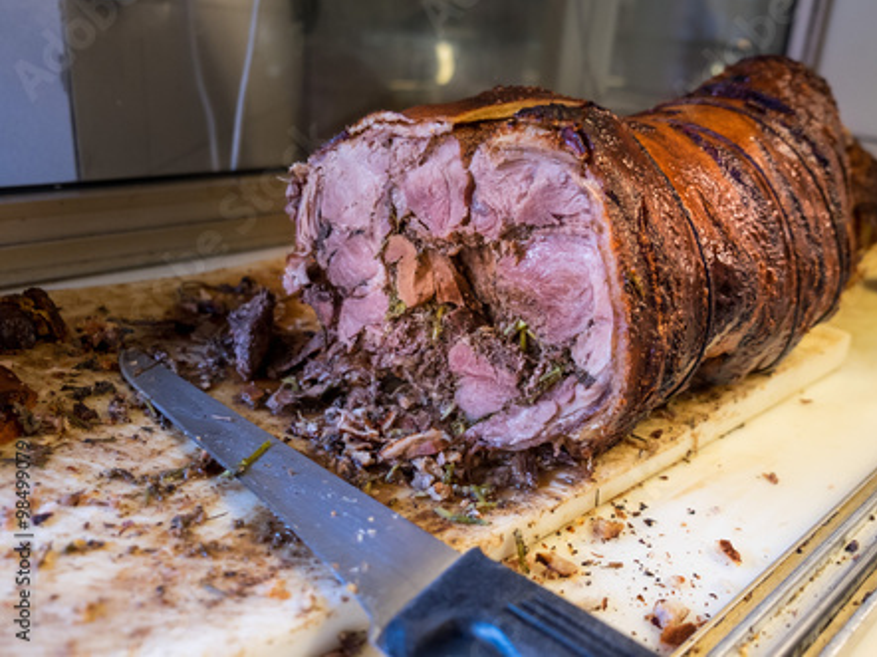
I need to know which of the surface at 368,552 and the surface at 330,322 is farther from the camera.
The surface at 330,322.

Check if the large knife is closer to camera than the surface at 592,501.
Yes.

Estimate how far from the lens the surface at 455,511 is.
62.9 centimeters.

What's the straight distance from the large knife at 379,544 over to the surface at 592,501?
14.6 centimeters.

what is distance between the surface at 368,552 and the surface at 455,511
7.9 centimeters.

